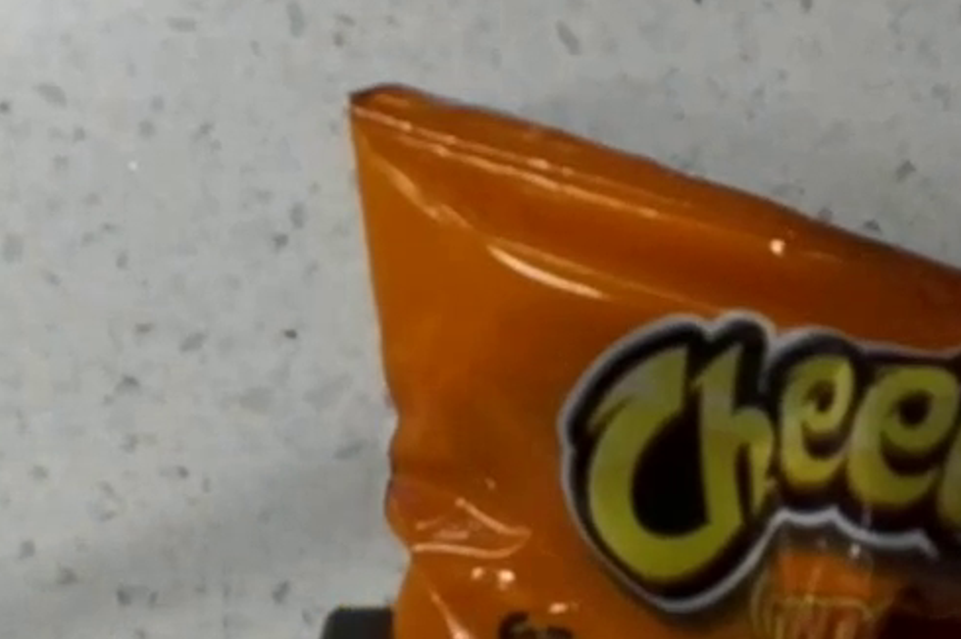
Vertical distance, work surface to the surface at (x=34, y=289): 0.0 inches
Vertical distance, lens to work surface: 7.7 inches
